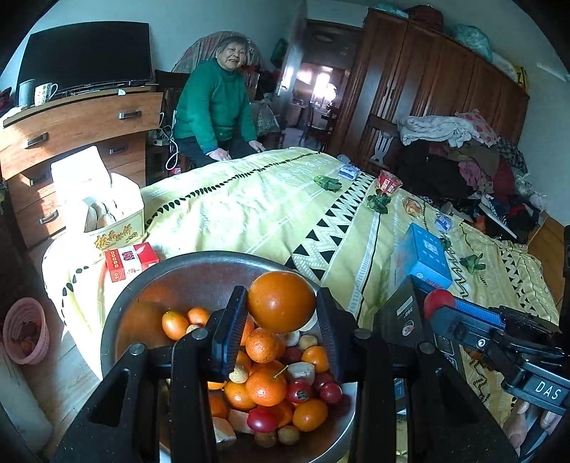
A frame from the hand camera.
> At what distance from the camera does the green sweater seen at (213, 102) appear (cm)?
97.4 cm.
> The surface at (395, 304) is how far from the yellow patterned cloth seen at (249, 206) (cm)?
42.1 cm.
> The yellow patterned cloth seen at (249, 206) — depth (cm)?
56.8 cm.
> Of the two, the metal bowl seen at (117, 320) and the large orange seen at (281, 301), which one is farther back?
The metal bowl.
> Where along the depth axis is the surface at (222, 415), counting from the camera (cm)?
15.6 cm.
> Say whether the surface at (436, 238) is located less than 60 cm from the camera that shot this. Reply YES or NO.
YES.
> Distance of the surface at (433, 170) from the lens (cm)?
129.8 cm.
> Estimate the true distance between the metal bowl seen at (117, 320) and the green sweater seen at (213, 102). In cm, please.
116.8 cm.
